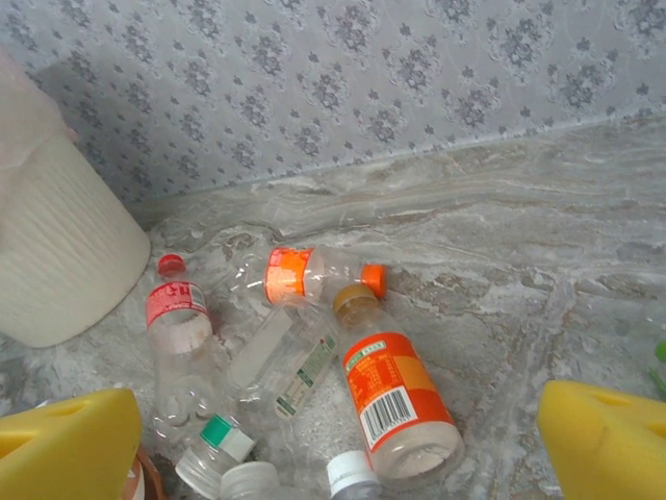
deeper of the spot at pixel (262,69) and the plastic bottles at (401,400) ... the spot at pixel (262,69)
the spot at pixel (396,416) range from camera ... 0.24 m
the spot at pixel (18,85) distance from lens ... 0.44 m
farther object (the spot at pixel (152,142) | the spot at pixel (6,326)) ... the spot at pixel (152,142)
closer one (the spot at pixel (318,195), the spot at pixel (479,358)) ... the spot at pixel (479,358)
